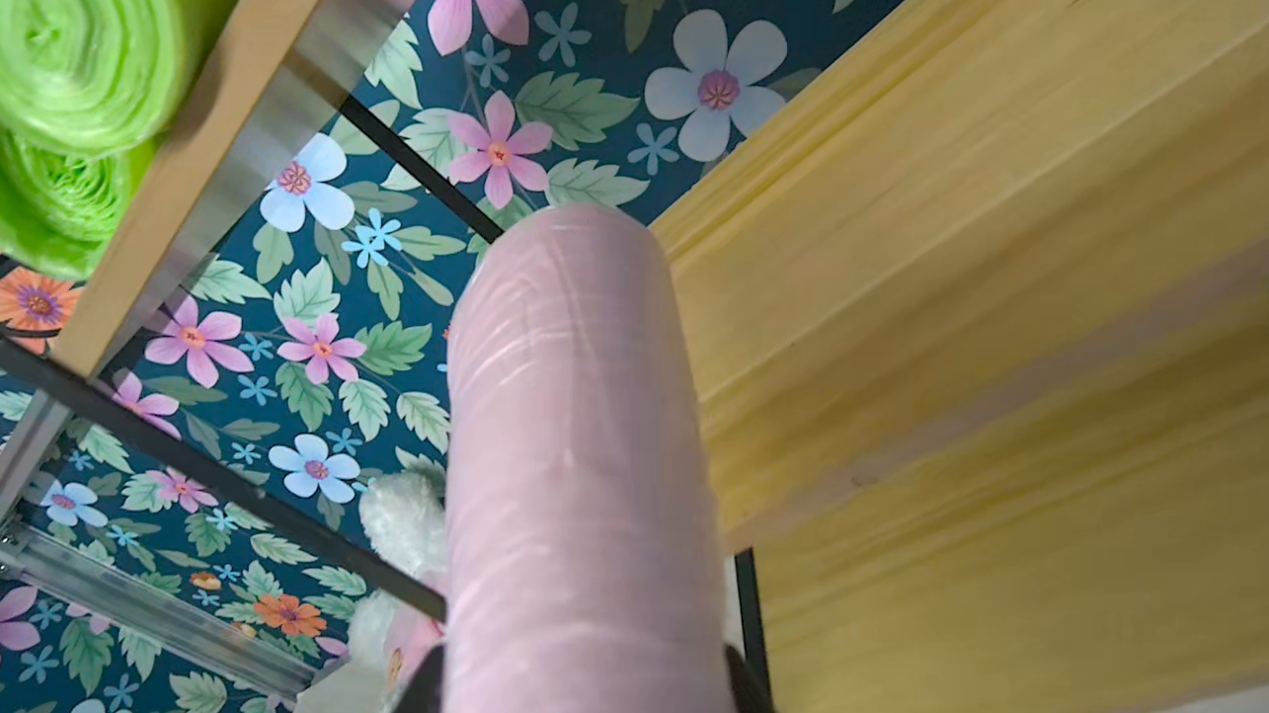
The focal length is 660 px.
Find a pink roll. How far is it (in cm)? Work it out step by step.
Pixel: (575, 463)
Edge pixels: (449, 557), (722, 557)
Size in the image = 722 - 449 = 273 px
Physical size: about 3.7 cm
Depth = focal length * physical size / size in the image = 660 * 3.7 / 273 = 8.9 cm
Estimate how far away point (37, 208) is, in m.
0.180
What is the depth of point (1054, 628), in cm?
26.5
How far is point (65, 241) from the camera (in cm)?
18.4
